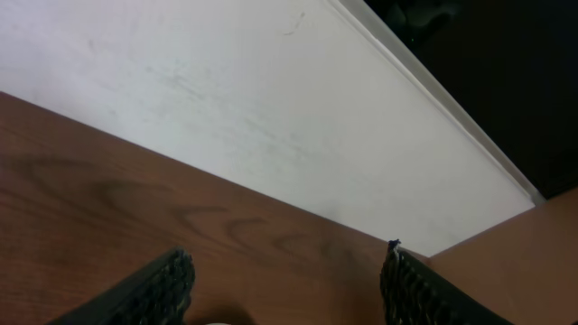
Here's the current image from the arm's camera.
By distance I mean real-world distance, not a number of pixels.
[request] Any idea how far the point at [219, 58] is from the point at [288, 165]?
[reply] 24.6 centimetres
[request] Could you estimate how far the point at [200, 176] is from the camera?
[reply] 52.8 centimetres
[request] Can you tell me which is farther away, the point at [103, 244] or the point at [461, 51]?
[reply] the point at [461, 51]
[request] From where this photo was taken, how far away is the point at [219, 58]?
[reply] 38.5 centimetres
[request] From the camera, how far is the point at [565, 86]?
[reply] 58.6 centimetres
